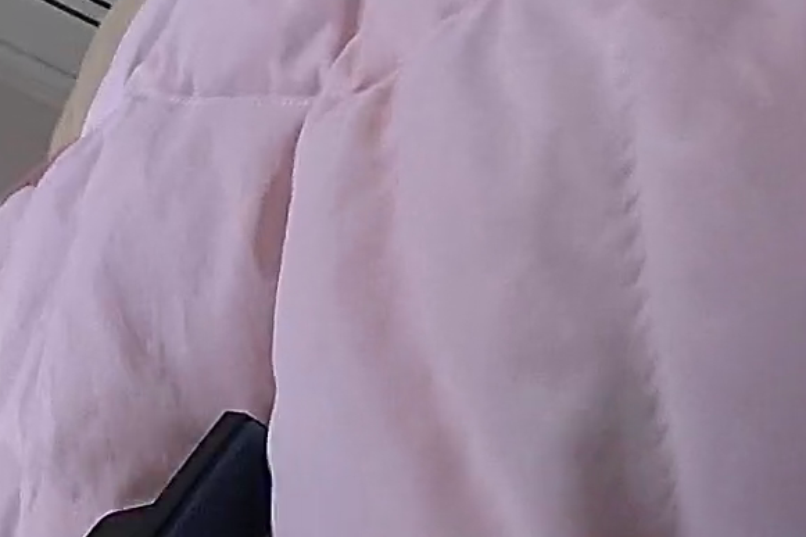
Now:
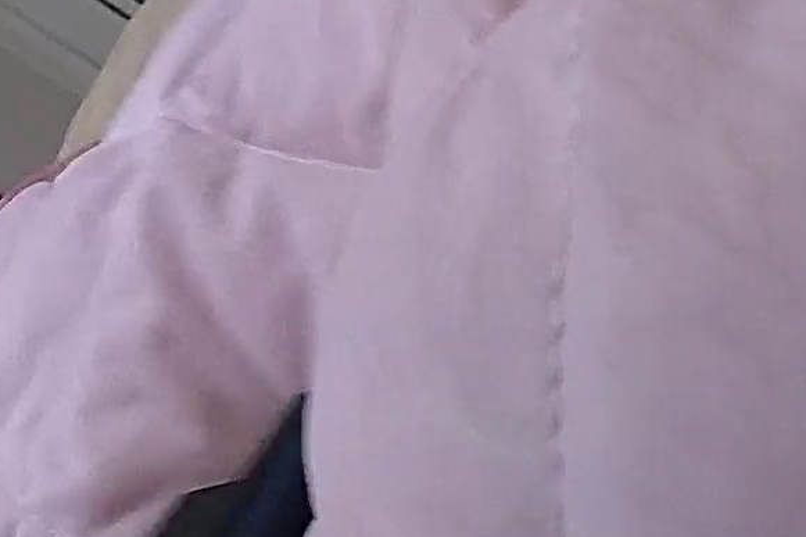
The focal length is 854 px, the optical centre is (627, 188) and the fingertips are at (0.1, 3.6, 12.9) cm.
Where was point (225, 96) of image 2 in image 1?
[168, 61]
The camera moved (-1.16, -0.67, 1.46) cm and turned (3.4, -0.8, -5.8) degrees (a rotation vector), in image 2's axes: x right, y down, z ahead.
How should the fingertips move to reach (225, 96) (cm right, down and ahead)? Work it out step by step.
Same point in image 1: (168, 61)
Lens distortion: too large to triangulate
Depth by eye ~ 13.8 cm
Right of the camera ~ -7.1 cm
Down from the camera ~ -1.6 cm
Offset = (right, down, depth) - fingertips = (-7.1, -1.6, 13.8) - (0.1, 3.6, 12.9) = (-7.2, -5.2, 0.9) cm
Would the fingertips close on that exact spot? no
